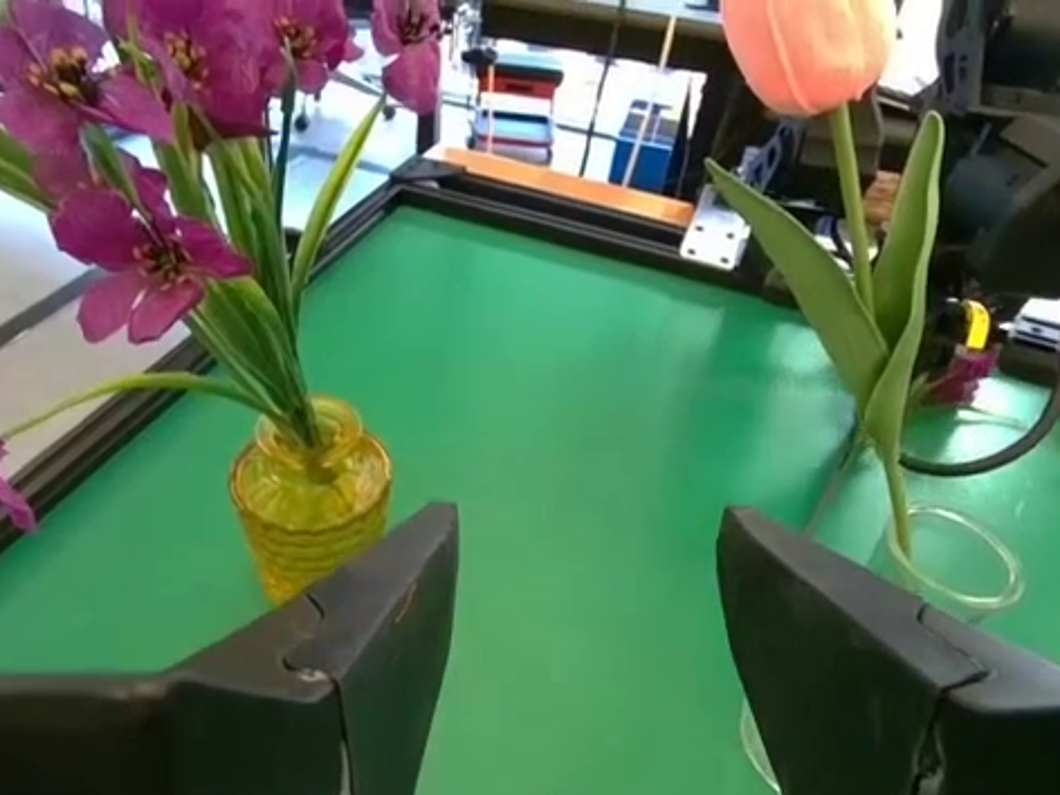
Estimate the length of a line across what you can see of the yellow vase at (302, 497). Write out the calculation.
True size ≈ 7.0 cm
Endpoints: (241, 524), (389, 460)
Size in pixels = √((389 - 241)² + (524 - 460)²) = 161 px
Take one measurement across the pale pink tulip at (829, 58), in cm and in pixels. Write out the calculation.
True size ≈ 3.5 cm
Endpoints: (735, 58), (888, 58)
Size in pixels = 888 - 735 = 153 px
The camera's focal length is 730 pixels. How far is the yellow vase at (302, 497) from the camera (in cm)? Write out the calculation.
Distance = focal length · true size / size in pixels = 730 · 7.0 / 161 = 31.7 cm
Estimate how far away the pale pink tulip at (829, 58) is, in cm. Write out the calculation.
Distance = focal length · true size / size in pixels = 730 · 3.5 / 153 = 16.7 cm
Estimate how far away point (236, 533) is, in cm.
39.5
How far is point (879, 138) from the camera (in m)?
0.544
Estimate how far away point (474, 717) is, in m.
0.333
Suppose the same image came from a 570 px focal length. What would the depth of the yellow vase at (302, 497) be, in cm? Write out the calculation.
Distance = focal length · true size / size in pixels = 570 · 7.0 / 161 = 24.8 cm
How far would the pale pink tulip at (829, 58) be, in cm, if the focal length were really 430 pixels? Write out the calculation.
Distance = focal length · true size / size in pixels = 430 · 3.5 / 153 = 9.8 cm
